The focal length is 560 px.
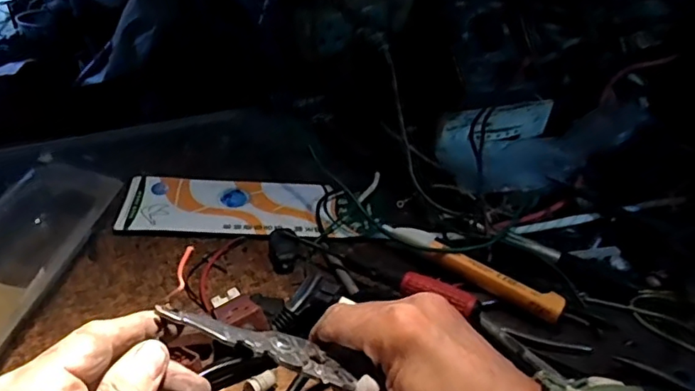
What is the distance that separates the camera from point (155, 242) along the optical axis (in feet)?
1.58

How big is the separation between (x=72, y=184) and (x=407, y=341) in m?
0.35

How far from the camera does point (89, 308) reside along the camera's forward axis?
1.357 feet

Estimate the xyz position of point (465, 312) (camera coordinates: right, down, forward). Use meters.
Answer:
(0.082, 0.085, 0.422)

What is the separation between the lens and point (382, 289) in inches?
18.14

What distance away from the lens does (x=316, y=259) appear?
0.48 metres

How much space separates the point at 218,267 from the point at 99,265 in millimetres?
101

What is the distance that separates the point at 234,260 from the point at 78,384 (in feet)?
0.83

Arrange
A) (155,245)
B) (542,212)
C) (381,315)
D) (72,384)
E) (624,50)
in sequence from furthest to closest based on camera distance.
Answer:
1. (624,50)
2. (542,212)
3. (155,245)
4. (381,315)
5. (72,384)

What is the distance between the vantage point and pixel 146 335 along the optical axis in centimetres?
25.7

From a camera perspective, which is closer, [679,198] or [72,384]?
[72,384]

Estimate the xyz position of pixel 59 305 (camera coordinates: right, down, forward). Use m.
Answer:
(-0.227, 0.087, 0.411)

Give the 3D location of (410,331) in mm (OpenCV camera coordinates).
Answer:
(29, 67, 281)

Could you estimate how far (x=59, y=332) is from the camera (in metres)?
0.39

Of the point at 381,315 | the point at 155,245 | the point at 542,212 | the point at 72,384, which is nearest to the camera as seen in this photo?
the point at 72,384

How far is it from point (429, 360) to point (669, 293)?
296 millimetres

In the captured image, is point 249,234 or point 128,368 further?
point 249,234

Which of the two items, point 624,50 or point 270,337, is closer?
point 270,337

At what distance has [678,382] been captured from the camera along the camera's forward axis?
0.41m

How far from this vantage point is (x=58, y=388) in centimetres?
21.5

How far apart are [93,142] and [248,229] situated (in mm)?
237

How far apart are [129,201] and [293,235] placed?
169mm

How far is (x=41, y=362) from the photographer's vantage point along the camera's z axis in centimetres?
21.9
